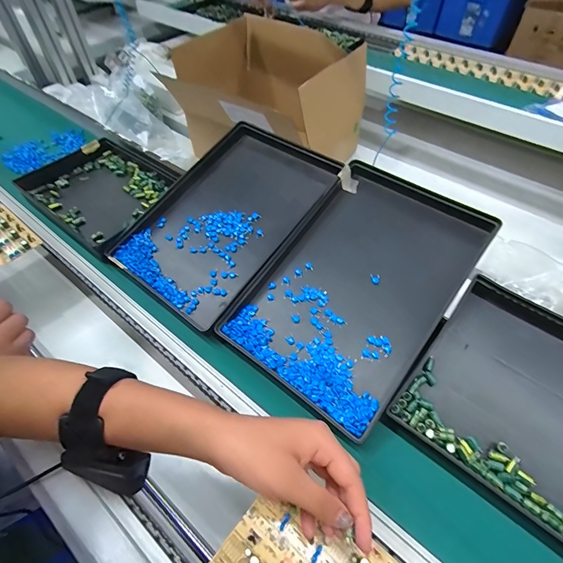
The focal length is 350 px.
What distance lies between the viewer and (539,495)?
0.302 m

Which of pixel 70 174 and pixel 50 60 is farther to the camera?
pixel 50 60

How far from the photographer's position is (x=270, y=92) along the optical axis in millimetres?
892

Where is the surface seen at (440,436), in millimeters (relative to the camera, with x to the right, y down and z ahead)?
(147, 144, 327)

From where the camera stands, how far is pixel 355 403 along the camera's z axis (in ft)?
1.146

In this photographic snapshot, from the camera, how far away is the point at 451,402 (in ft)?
1.145

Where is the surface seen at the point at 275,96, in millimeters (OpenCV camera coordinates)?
(-15, -469, 897)

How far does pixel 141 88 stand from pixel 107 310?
2.089 feet

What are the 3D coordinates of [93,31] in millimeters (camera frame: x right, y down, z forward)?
(-604, -804, 1138)

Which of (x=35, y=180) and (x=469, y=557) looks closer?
(x=469, y=557)

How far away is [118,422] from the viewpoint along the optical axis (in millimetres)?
268

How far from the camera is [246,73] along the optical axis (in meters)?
0.845

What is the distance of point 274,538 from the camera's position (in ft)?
1.004

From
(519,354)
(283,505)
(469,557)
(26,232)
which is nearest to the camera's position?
(283,505)

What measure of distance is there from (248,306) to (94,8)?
5.609 ft

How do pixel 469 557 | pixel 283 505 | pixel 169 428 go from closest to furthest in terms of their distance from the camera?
1. pixel 169 428
2. pixel 283 505
3. pixel 469 557

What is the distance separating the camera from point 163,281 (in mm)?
453

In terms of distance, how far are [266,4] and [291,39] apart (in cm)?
43.9

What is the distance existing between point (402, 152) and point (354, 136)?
11.5cm

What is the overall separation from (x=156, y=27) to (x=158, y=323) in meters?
1.508

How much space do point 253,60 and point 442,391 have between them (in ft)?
2.718

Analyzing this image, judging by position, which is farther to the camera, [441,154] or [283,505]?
[441,154]

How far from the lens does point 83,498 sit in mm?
321
